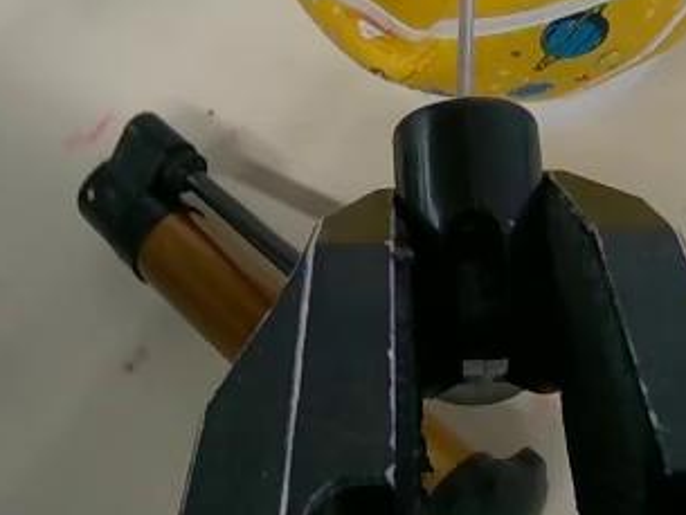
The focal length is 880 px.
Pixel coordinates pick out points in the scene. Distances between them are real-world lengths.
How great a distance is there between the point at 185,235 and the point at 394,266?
0.222 meters

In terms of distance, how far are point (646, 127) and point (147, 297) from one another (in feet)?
0.602

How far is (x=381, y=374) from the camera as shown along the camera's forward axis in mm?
67

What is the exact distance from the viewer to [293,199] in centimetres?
32.0

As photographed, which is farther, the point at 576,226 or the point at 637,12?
the point at 637,12

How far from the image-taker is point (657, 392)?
0.207 ft

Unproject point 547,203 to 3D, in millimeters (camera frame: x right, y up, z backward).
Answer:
(22, 6, -93)

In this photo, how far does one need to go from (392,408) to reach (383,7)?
209 mm

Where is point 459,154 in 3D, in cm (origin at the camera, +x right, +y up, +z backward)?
(1.2, 1.1, -9.2)

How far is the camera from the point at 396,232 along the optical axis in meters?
0.092

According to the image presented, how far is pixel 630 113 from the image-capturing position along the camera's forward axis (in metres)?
0.295

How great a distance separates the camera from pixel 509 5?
224 mm

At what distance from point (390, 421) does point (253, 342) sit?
0.014 m

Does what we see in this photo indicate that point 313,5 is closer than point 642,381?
No

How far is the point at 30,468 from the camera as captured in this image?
0.302 metres

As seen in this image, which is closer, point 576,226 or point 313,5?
point 576,226

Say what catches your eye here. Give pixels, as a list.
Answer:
- needle [466,28]

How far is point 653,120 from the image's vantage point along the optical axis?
0.958 feet
